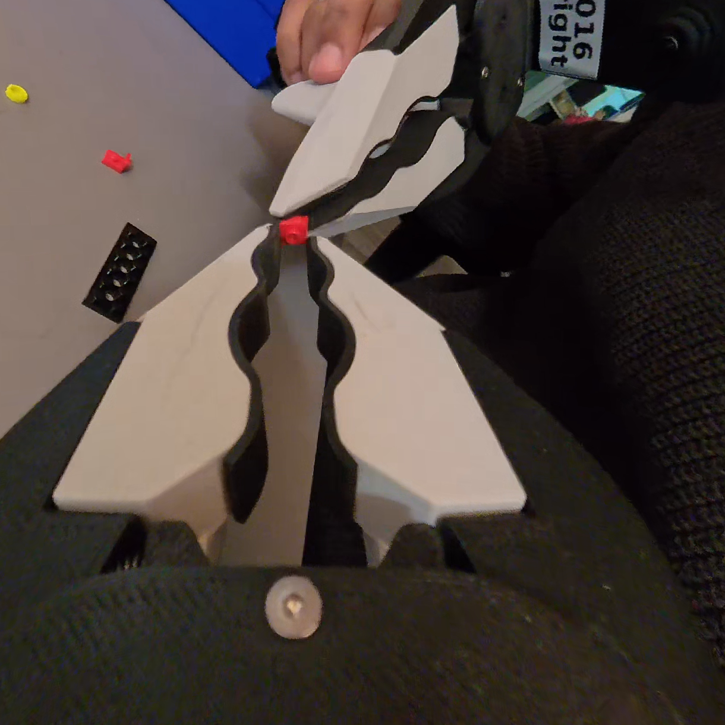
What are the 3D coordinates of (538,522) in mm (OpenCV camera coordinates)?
(22, 20, 70)

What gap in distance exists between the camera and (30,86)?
0.180 m

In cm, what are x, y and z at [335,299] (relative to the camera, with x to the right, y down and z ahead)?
(-0.6, -1.5, 10.3)

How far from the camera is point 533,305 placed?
279 millimetres

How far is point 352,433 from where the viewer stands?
7.7 cm

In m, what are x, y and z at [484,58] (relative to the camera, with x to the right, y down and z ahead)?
(0.048, -0.121, 0.178)

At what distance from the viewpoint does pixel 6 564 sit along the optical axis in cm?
5.7

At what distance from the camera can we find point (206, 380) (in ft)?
0.268

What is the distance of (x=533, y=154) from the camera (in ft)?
1.270

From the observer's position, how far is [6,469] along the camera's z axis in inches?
2.58

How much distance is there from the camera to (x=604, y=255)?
0.788 feet

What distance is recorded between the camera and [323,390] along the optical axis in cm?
26.5
